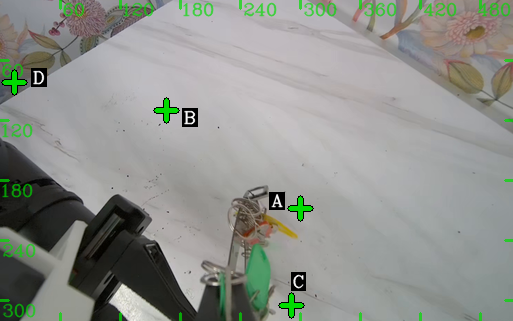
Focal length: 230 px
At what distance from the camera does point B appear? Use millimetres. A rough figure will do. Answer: 423 mm
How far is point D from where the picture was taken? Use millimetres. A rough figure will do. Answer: 453 mm
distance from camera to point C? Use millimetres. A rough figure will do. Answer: 313 mm
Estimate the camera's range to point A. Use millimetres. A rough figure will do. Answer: 364 mm
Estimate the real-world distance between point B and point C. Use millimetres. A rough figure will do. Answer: 360 mm
